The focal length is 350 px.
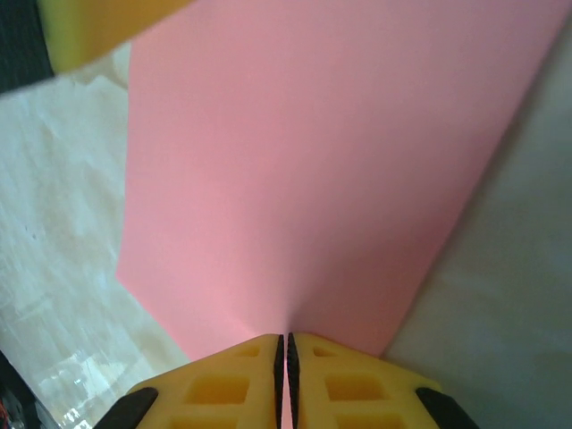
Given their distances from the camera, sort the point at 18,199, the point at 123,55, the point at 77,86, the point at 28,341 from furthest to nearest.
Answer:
the point at 28,341, the point at 18,199, the point at 77,86, the point at 123,55

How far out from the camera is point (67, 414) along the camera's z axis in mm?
254

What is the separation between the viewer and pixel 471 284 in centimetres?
6.2

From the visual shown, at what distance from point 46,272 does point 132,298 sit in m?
0.09

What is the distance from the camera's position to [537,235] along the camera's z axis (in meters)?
0.05

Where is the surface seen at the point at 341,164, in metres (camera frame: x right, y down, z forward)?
(0.011, -0.011, 0.071)

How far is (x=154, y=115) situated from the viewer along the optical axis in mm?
102

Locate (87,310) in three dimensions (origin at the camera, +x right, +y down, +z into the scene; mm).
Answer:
(-100, 46, 175)

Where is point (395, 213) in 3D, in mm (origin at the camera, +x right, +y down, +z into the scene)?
(21, -1, 67)

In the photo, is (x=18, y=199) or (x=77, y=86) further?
(x=18, y=199)

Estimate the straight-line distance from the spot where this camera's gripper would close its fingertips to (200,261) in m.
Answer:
0.04

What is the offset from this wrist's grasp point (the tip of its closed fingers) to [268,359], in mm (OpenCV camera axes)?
(-4, -5, -19)

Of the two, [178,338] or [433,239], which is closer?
[433,239]

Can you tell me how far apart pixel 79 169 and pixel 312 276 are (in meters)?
0.11

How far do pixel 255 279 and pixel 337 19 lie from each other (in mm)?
64

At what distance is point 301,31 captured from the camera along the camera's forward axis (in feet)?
0.22

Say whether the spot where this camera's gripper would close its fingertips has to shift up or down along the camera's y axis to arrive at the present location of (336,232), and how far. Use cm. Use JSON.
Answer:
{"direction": "up", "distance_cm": 3.2}

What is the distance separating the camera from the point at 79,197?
0.15m

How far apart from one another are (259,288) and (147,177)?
0.05 meters

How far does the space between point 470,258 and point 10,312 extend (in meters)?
0.34

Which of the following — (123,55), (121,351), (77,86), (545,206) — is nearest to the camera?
(545,206)

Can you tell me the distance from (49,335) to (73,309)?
6.3cm

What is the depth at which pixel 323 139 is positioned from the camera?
7.2 centimetres

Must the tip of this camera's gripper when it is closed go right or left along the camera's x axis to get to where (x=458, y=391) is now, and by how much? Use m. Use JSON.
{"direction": "right", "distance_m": 0.034}

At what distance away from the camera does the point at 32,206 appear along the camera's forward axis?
181mm

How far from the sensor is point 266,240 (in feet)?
0.29

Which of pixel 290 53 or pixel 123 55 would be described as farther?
pixel 123 55
